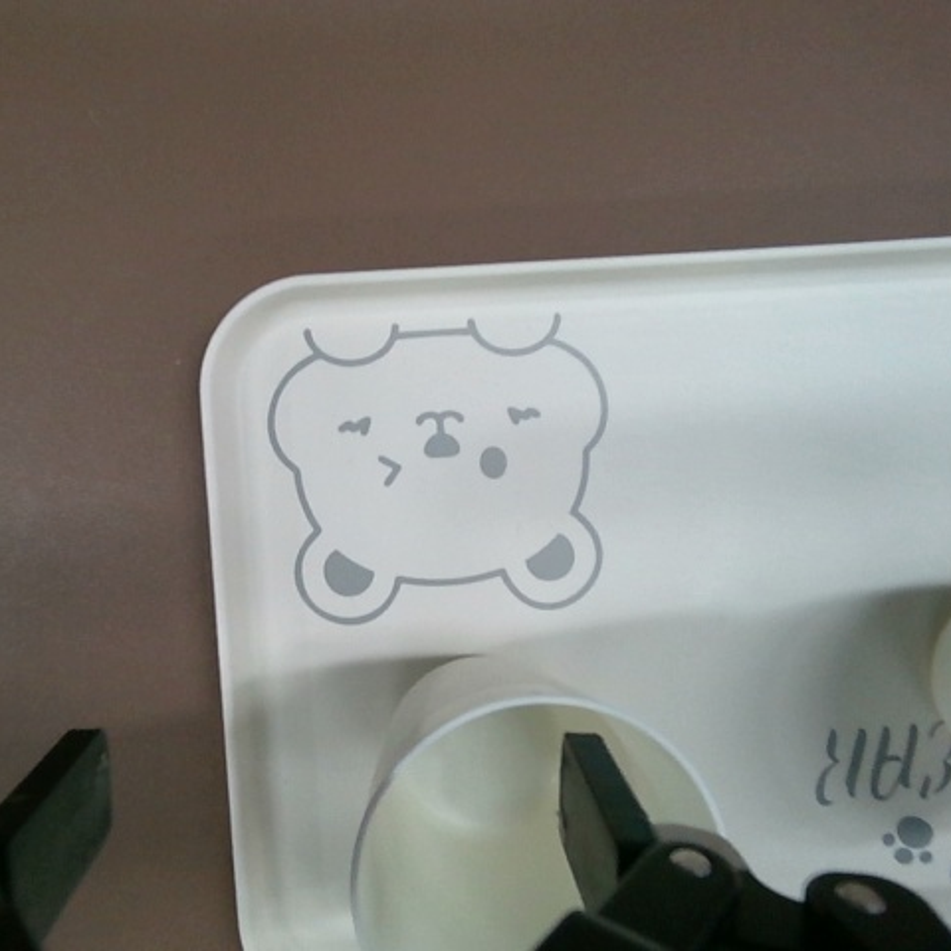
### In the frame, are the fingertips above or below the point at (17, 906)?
above

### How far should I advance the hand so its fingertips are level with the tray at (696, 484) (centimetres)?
approx. 7.9 centimetres

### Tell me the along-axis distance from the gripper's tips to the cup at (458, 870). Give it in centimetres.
approx. 5.2 centimetres

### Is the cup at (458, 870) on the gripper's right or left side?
right

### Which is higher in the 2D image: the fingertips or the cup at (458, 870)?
the fingertips

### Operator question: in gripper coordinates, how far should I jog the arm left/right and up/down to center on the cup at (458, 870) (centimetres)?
3.2 centimetres right, 5.4 centimetres down

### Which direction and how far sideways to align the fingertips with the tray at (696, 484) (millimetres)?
107 millimetres right

